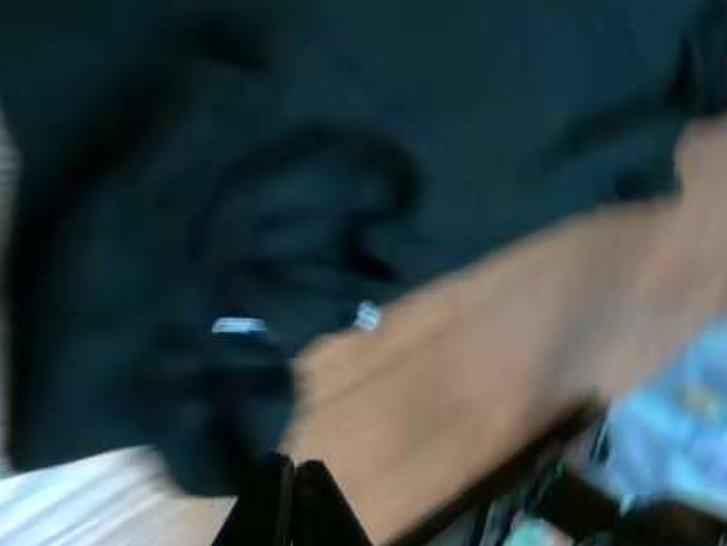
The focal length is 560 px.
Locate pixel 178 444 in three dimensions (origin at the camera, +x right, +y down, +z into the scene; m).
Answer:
(-0.075, 0.069, 0.216)

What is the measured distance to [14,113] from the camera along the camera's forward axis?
0.509 feet

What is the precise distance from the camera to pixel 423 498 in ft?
1.453

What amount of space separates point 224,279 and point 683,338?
806 mm

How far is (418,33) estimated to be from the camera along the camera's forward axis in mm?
264

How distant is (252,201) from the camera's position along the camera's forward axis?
0.215m

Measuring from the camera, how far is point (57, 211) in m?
0.169

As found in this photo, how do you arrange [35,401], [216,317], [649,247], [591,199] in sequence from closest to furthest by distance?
1. [35,401]
2. [216,317]
3. [591,199]
4. [649,247]

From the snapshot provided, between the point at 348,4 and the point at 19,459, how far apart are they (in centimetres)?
22.0

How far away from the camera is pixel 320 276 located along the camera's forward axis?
256mm

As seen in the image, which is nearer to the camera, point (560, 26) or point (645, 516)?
point (560, 26)

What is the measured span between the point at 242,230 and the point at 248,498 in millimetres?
155

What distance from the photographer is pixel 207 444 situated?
0.721ft

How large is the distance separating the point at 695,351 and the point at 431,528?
724 mm

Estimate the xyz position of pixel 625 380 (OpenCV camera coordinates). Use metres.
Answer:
(0.316, 0.132, 0.716)

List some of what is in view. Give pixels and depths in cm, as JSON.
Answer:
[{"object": "shirt", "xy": [312, 197], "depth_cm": 23.9}]

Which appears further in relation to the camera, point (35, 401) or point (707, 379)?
point (707, 379)

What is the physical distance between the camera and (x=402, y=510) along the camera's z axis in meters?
0.426
